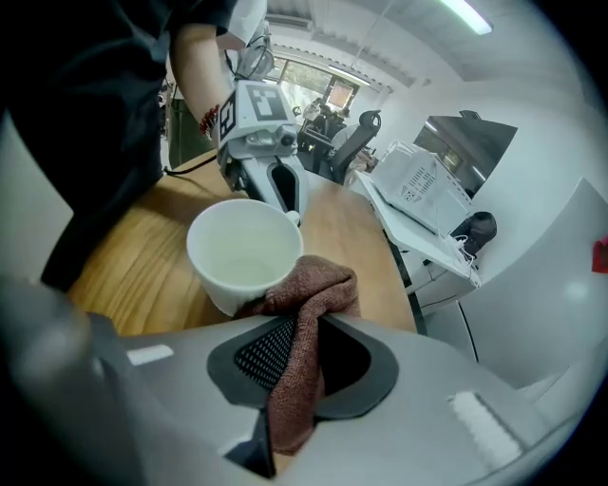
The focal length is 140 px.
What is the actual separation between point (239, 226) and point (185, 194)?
21.1cm

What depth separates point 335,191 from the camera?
0.479 meters

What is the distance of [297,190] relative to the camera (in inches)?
7.57

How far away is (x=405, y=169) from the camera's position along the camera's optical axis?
0.450m

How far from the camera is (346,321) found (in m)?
0.086

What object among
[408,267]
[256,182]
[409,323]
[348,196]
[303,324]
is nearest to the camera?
[303,324]

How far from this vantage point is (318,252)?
25.5 centimetres

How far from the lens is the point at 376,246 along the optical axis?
34.9cm

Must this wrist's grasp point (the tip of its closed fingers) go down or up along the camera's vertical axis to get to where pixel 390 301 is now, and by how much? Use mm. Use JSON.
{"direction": "down", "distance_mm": 66}

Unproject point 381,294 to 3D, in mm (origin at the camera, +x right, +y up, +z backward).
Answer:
(143, -104, -243)

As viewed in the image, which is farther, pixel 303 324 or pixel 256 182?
pixel 256 182

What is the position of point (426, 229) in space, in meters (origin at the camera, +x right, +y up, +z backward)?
(0.600, 0.055, -0.591)

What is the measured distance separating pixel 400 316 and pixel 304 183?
293 mm

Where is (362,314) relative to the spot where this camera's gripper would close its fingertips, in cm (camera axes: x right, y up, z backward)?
(9.5, -6.4, -9.4)

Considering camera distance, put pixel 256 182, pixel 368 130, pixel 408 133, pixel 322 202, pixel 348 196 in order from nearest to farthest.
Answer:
pixel 256 182, pixel 322 202, pixel 348 196, pixel 368 130, pixel 408 133

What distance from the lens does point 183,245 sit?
166mm

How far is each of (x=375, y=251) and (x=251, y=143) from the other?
1.091 ft

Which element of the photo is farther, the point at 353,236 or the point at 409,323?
the point at 353,236

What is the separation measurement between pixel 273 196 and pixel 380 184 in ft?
2.031

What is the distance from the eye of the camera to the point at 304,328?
0.090 meters

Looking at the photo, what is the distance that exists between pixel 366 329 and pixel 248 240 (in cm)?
12.2

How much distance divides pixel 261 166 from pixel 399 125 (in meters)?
3.842

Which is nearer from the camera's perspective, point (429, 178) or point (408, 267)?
point (429, 178)

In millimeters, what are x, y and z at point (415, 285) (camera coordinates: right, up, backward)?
(1121, -462, -1217)

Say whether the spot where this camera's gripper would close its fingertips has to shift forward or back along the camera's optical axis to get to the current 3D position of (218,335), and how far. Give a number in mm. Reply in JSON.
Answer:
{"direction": "back", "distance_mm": 51}

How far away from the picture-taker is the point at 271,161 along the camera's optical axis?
174mm

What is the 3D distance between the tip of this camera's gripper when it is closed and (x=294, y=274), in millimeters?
29
